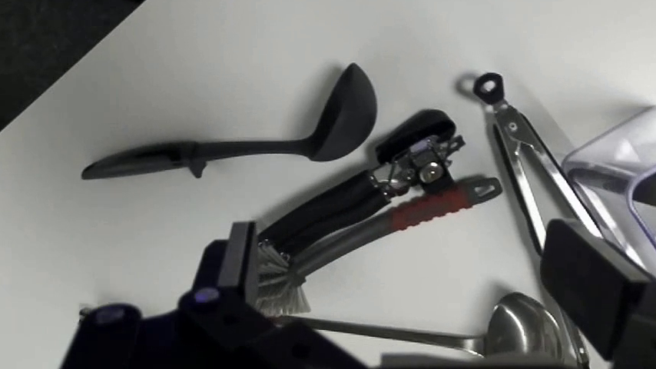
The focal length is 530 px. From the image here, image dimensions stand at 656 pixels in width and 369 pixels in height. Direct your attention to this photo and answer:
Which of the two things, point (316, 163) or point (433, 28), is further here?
point (316, 163)

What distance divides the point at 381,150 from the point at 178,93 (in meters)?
0.210

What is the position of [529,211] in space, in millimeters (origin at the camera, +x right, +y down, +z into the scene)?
(172, 23, 461)

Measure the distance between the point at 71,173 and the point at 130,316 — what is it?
500mm

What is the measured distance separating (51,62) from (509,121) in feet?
4.018

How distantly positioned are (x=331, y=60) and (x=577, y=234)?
0.369 meters

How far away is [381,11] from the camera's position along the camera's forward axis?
18.62 inches

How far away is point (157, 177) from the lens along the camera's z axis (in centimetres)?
53.1

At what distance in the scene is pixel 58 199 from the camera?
0.553m

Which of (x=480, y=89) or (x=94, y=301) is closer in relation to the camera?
(x=480, y=89)

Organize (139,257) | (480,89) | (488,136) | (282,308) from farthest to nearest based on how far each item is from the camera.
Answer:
(139,257) → (282,308) → (488,136) → (480,89)

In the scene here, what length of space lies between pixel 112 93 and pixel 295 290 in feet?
0.893

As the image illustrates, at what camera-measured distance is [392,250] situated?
50.2cm

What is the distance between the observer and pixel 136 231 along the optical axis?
54.3 centimetres

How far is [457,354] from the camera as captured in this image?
1.647 feet

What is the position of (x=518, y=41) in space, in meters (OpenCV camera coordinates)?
(0.163, -0.122, 0.459)

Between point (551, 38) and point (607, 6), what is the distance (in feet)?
0.158

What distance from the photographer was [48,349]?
58.3 cm

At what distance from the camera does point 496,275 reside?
48.9 centimetres

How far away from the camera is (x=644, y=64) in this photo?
0.446 metres

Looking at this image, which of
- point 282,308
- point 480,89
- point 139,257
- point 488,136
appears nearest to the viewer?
point 480,89

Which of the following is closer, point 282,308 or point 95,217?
point 282,308

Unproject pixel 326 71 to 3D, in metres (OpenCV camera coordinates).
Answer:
(-0.001, -0.105, 0.488)
